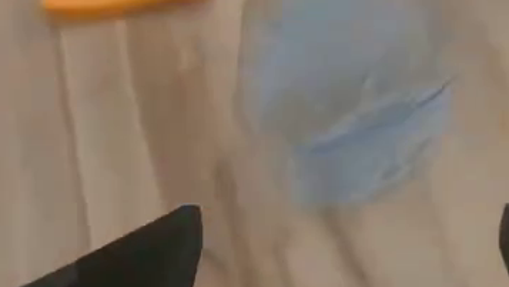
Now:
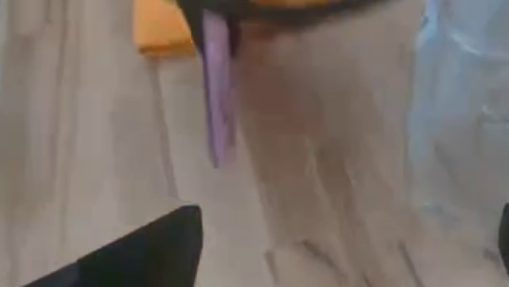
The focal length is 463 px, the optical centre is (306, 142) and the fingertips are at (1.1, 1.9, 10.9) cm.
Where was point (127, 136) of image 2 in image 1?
[35, 137]
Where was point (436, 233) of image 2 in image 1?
[305, 233]
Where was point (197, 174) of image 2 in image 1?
[102, 170]
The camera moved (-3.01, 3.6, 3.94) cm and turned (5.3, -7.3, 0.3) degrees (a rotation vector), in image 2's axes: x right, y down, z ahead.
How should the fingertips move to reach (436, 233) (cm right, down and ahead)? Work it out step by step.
Same point in image 1: (305, 233)
Lens distortion: small
Corrected for the turn = (305, 233) rotated by (-5.3, 7.3, -0.3) degrees = (366, 279)
Parallax in x = 366 - 436 = -70 px
Pixels from centre = 366 - 306 = 60 px
Depth = (focal length * move right - pixels from centre * move ahead) / parallax = (463 * (-3.01) - 60 * 3.94) / (-70) = (-1393.63 - 236.4) / (-70) = -1630.03 / (-70) = 23.3 cm
Right of the camera = (x - centre x) * depth / focal length = (436 - 306) * 23.3 / 463 = 6.5 cm
Down from the camera = (y - centre y) * depth / focal length = (233 - 142) * 23.3 / 463 = 4.6 cm
Offset = (right, down, depth) - fingertips = (6.5, 4.6, 23.3) - (1.1, 1.9, 10.9) = (5.4, 2.7, 12.4) cm
Between the fingers? no
